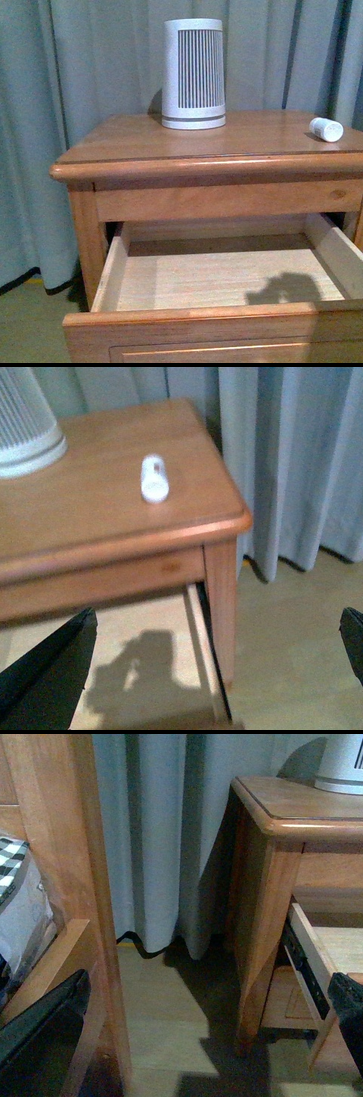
The approach depth from the fingertips to the small white medicine bottle at (x=153, y=479) is about 24.6 cm.
The off-center distance of the small white medicine bottle at (x=153, y=479) from the gripper centerline is 5.1 cm to the left.
